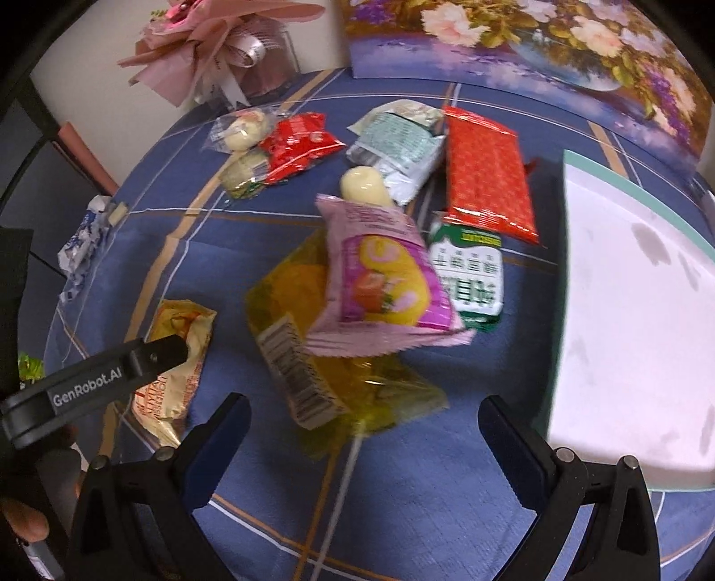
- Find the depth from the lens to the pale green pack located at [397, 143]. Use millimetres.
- Roughly 166 mm from the viewpoint.
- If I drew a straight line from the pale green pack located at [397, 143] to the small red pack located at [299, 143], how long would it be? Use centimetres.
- It comes to 8.0 cm.
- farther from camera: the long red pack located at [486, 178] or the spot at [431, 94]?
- I think the spot at [431, 94].
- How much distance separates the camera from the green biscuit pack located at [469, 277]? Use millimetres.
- The depth is 130 mm.
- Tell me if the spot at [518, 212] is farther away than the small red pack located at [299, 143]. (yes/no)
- No.
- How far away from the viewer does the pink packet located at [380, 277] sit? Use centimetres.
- The depth is 9.9 cm.
